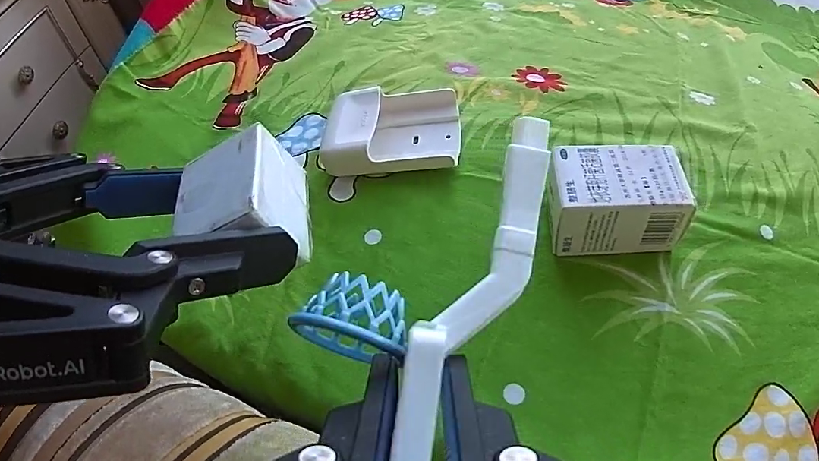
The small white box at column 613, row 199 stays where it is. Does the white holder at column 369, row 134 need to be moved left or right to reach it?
Right
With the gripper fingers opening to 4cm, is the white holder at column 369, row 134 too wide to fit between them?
Yes
